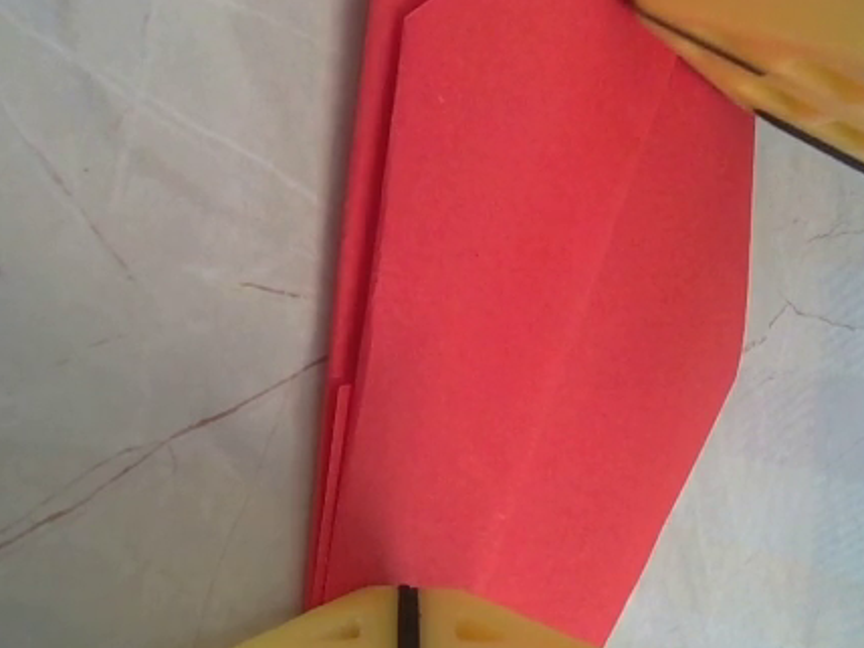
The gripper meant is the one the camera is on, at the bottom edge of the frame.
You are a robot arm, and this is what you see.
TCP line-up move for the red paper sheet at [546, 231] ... Right: 1.8 cm, up: 3.9 cm.
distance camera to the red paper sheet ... 10.3 cm.
